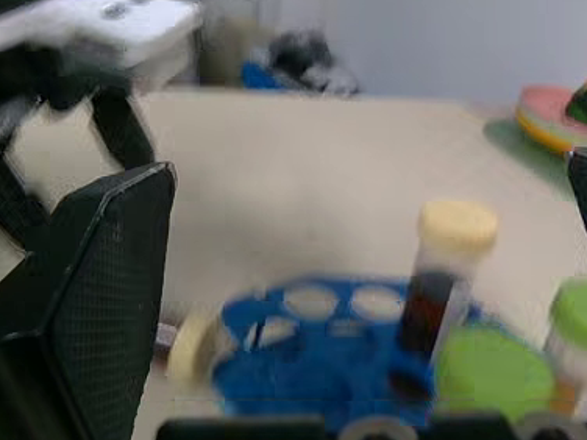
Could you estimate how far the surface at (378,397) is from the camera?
26.7 centimetres
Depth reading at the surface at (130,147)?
31.5 centimetres
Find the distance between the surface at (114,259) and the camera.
7.9 centimetres
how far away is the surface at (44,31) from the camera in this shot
23.1 centimetres
